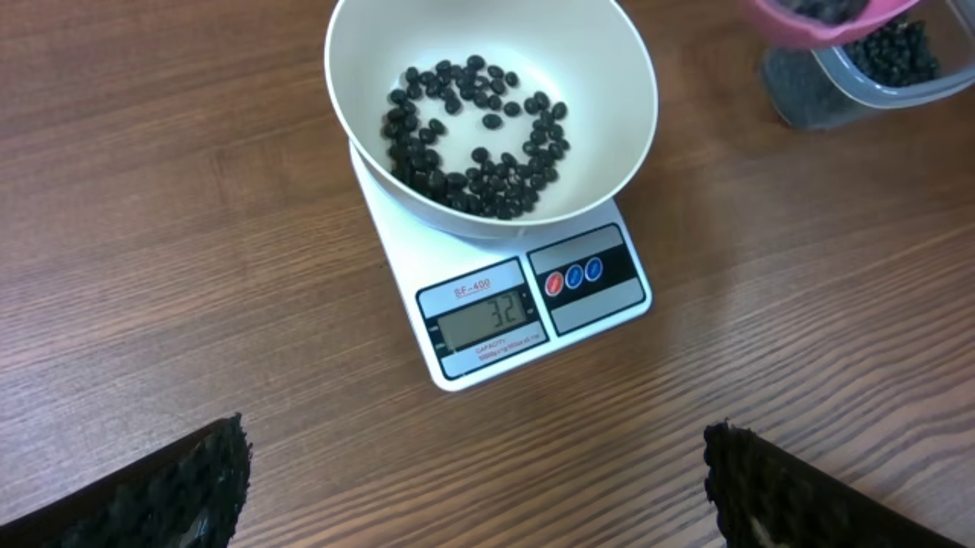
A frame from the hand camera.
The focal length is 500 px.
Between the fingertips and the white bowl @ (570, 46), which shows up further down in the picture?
the fingertips
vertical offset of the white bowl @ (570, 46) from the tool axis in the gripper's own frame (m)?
up 0.065 m
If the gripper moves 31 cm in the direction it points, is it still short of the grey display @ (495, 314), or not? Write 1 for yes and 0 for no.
0
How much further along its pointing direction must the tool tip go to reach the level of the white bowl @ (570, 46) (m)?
0.259 m
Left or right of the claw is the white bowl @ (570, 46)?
right
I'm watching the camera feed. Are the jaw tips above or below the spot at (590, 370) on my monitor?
below
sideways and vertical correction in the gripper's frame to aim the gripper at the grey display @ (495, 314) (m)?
right 0.004 m, down 0.078 m
